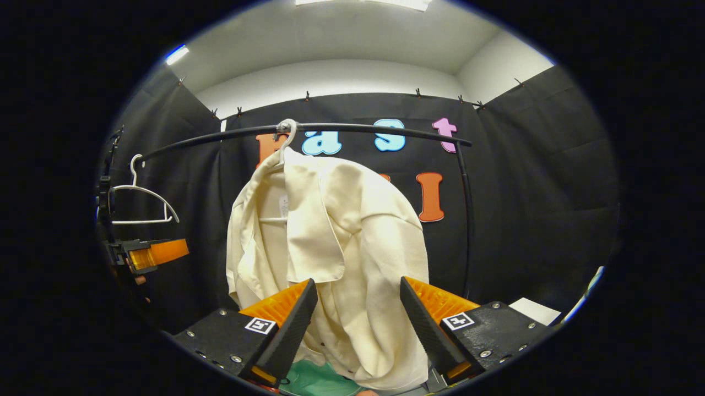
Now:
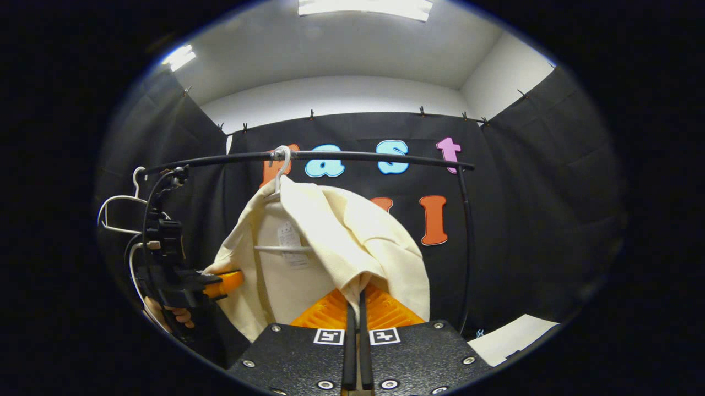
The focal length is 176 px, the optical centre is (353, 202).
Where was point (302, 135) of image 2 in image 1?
[297, 115]
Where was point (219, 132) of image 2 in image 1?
[213, 118]
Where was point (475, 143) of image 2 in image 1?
[470, 125]
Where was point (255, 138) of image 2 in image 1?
[250, 122]
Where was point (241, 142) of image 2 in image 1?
[235, 126]
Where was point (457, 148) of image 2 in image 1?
[453, 128]
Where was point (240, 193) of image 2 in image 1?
[236, 176]
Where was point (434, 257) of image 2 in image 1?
[431, 233]
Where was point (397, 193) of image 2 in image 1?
[394, 170]
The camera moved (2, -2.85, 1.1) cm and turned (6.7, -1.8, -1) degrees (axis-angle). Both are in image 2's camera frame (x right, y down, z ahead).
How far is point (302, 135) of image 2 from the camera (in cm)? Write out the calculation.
Same point in image 1: (297, 115)
Lens distortion: too large to triangulate
Estimated depth ≈ 114.0 cm
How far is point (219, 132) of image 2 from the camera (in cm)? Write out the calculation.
Same point in image 1: (213, 118)
Lens distortion: too large to triangulate
Estimated depth ≈ 99.8 cm
